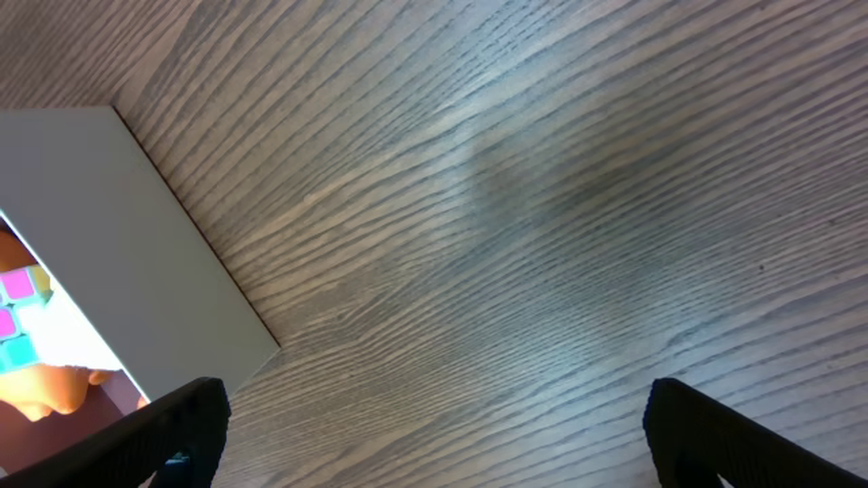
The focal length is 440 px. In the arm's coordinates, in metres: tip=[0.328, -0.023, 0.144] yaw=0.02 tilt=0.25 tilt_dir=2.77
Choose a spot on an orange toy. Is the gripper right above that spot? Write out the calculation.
Orange toy: at (44, 388)
Going straight down, the gripper lands at: (497, 216)
Gap right in the picture ≈ -0.285 m
Gap up in the picture ≈ -0.121 m
Picture right, in the arm's axes = (cos(yaw), sin(yaw)) = (cos(0.02), sin(0.02)) = (1.000, 0.020)
Picture up, in the arm's axes = (-sin(yaw), cos(yaw)) = (-0.020, 1.000)
Move = gap right × picture right + gap up × picture up = -0.285 × (1.000, 0.020) + (-0.121) × (-0.020, 1.000) = (-0.283, -0.127) m
Target = tip + move = (0.328, -0.023) + (-0.283, -0.127) = (0.045, -0.150) m
Length of the move = √((-0.283)² + (-0.127)²) = 0.310 m
Lined up (within 0.02 m)? 0.310 ≥ 0.02, so no
